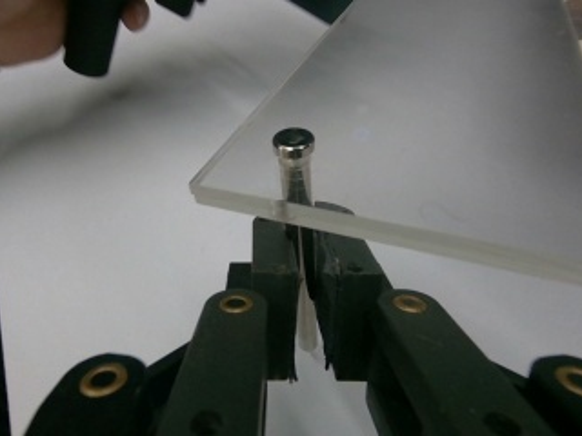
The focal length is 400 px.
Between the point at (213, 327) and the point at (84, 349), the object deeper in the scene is the point at (84, 349).
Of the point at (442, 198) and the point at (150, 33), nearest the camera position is the point at (442, 198).
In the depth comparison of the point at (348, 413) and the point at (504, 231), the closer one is the point at (348, 413).
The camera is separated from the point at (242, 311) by 68 mm.
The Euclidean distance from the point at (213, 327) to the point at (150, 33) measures 282 mm.
